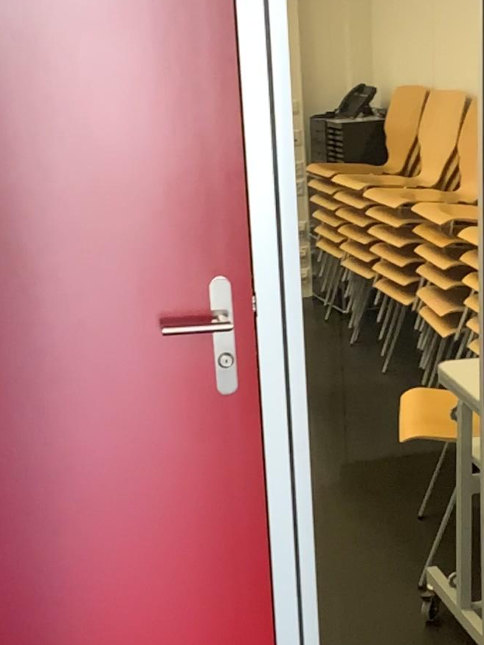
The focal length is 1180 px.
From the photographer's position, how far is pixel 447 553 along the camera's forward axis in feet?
10.4

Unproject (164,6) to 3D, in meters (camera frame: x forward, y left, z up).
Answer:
(2.06, 0.13, 0.54)

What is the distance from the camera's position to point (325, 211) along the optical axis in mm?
4405

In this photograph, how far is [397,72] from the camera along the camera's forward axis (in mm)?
3832

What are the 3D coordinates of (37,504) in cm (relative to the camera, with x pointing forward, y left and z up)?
(223, 38, -34)

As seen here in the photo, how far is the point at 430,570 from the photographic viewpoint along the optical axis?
10.3ft

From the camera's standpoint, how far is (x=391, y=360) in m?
4.72

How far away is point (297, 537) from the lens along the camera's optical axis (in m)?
2.34

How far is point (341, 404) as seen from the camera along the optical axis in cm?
457

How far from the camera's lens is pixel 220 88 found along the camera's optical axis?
6.93 ft

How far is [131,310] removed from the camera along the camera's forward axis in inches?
85.7

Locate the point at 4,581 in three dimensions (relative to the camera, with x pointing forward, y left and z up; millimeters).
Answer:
(2251, 444, -487)
